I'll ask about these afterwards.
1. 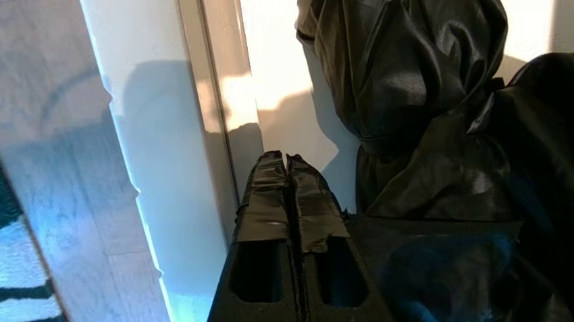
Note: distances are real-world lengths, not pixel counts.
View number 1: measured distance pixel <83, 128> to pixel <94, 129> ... 1.2 centimetres
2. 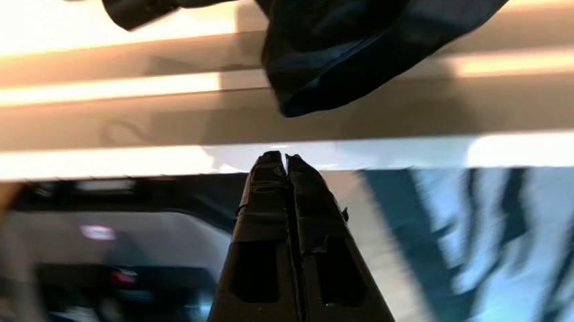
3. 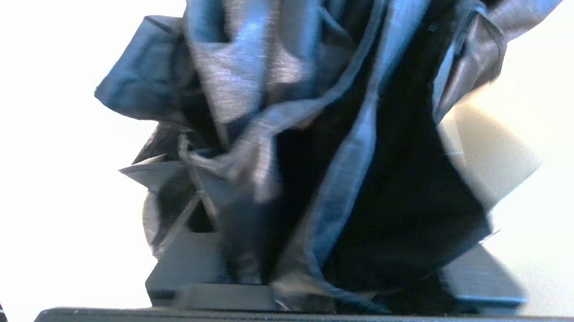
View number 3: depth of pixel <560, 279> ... 35.1 centimetres
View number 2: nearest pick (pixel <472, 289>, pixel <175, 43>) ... pixel <175, 43>
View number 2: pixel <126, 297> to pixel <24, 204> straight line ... 18.9 centimetres
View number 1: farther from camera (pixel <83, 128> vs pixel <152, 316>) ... pixel <152, 316>
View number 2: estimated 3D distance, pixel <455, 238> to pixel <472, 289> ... 15.1 centimetres
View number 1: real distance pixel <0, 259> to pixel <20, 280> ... 3.8 centimetres
